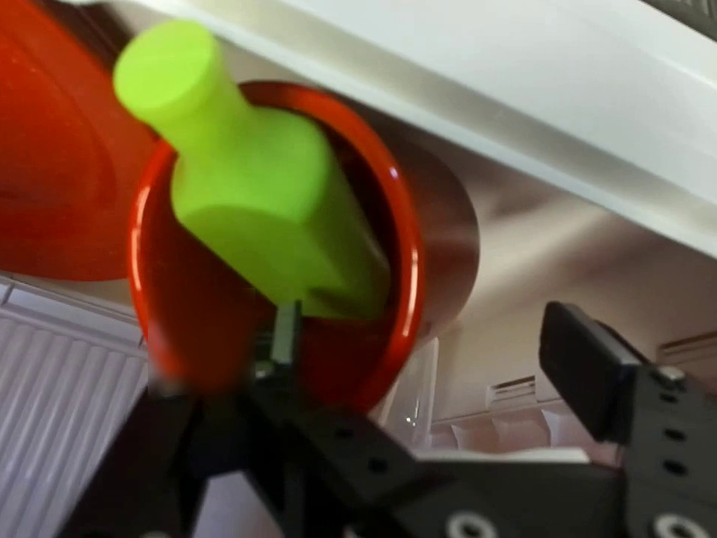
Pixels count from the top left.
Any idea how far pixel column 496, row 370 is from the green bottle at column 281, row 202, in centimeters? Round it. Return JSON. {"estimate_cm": 19}
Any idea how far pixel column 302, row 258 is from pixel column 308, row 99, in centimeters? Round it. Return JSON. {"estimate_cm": 4}
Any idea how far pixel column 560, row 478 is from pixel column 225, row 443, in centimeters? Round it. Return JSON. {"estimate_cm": 6}
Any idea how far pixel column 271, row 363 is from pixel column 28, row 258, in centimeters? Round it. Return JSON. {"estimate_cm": 26}
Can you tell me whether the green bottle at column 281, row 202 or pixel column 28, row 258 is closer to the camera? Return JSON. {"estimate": "green bottle at column 281, row 202"}
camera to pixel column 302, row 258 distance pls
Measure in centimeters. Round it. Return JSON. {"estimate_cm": 15}
